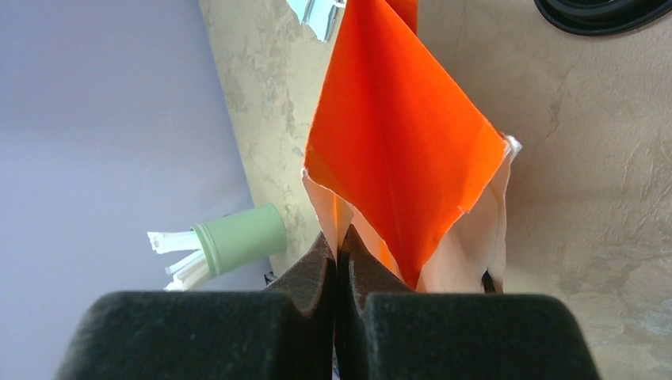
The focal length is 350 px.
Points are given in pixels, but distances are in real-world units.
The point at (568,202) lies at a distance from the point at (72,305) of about 80.5 centimetres.
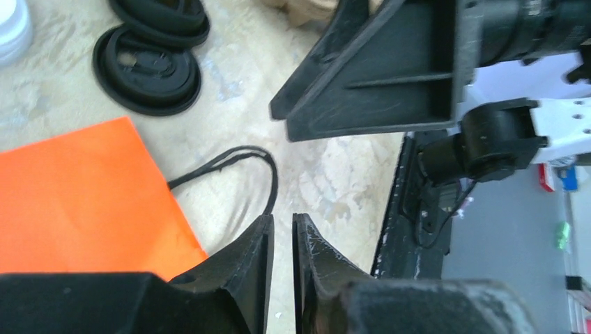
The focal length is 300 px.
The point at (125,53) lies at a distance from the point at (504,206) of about 64.6 centimetres.
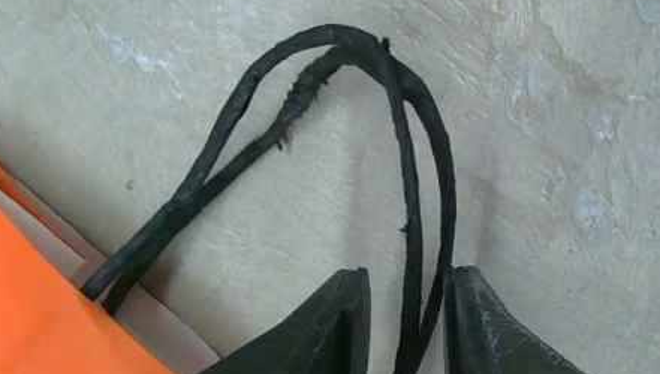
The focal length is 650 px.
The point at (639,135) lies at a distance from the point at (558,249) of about 3.6 centimetres.
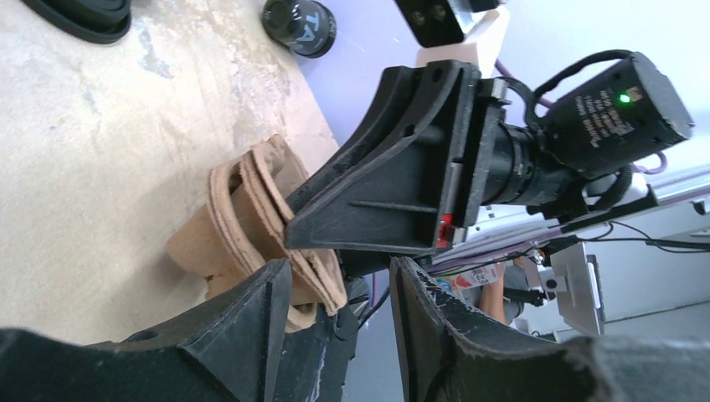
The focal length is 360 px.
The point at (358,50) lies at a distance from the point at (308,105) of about 13.5 centimetres.
